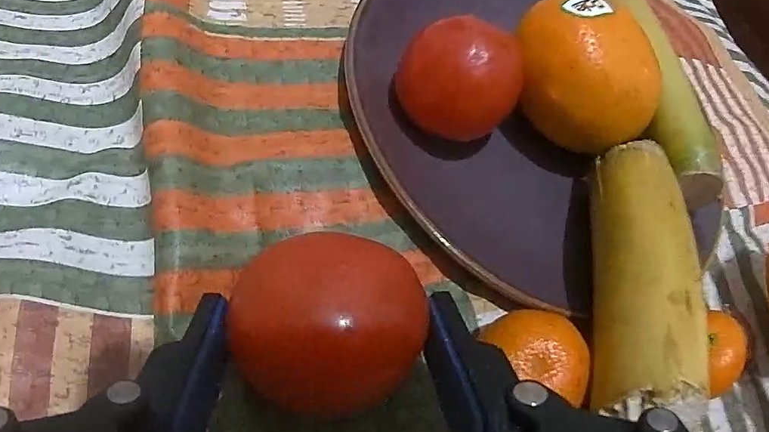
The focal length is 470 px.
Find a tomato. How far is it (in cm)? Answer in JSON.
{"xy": [325, 313], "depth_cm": 9.6}
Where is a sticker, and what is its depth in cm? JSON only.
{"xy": [585, 7], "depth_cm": 14.4}
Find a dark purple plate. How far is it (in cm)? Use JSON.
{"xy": [501, 201], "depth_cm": 16.2}
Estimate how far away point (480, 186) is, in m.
0.16
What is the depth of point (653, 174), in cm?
13.3
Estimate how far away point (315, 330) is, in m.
0.10
